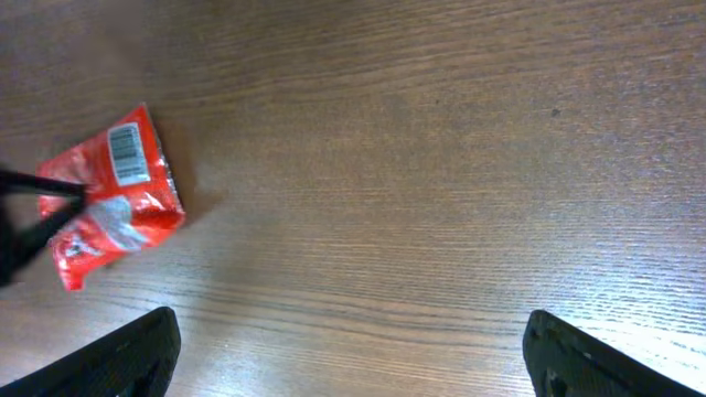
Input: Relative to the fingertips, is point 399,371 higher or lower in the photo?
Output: lower
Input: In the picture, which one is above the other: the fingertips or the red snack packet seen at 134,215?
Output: the red snack packet seen at 134,215
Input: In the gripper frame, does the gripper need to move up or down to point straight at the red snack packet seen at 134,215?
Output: down
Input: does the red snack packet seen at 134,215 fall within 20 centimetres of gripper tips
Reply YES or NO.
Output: NO
